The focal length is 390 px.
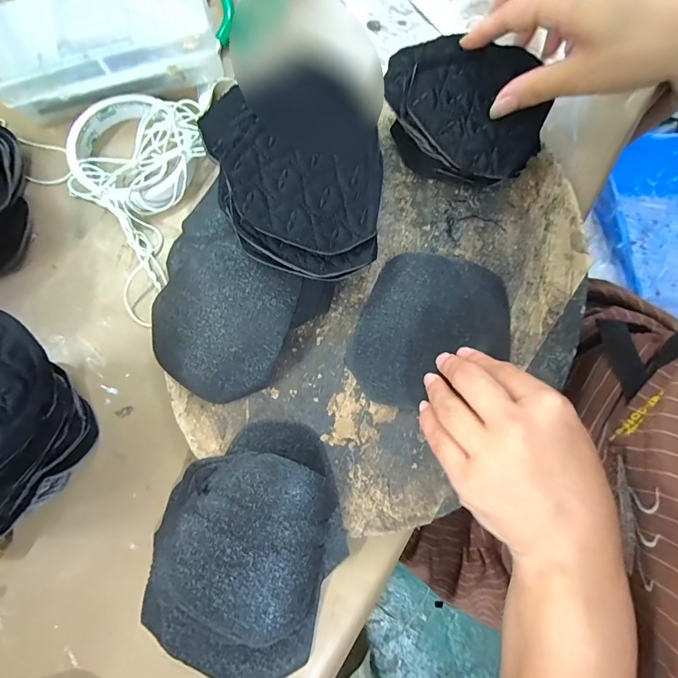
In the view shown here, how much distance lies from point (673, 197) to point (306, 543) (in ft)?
4.604

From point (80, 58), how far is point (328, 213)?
20.4 centimetres

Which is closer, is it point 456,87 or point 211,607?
point 211,607

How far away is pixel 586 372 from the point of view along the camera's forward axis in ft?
1.088

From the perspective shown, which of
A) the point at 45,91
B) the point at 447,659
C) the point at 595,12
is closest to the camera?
the point at 595,12

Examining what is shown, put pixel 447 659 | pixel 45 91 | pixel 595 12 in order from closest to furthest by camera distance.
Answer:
pixel 595 12 → pixel 45 91 → pixel 447 659

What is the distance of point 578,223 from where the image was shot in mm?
307

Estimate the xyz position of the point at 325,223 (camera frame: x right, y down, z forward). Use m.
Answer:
(-0.009, -0.074, 0.250)

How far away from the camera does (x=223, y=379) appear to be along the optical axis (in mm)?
257

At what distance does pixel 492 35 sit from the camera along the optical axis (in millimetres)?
268

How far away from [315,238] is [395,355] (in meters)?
0.097

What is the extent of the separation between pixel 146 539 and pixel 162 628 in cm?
5.4

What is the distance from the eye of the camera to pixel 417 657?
872 millimetres

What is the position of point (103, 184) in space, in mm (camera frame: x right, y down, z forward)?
(-170, -111, 283)

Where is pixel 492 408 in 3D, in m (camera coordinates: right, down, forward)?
(0.080, 0.036, 0.205)

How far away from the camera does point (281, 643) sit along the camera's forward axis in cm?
24.5

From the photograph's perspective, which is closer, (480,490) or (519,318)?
(480,490)

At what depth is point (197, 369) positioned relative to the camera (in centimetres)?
25.8

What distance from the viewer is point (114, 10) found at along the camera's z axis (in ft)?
0.886

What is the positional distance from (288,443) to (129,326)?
0.144 m

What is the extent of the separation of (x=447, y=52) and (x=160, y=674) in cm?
46.1

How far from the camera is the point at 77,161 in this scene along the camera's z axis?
28.4 cm
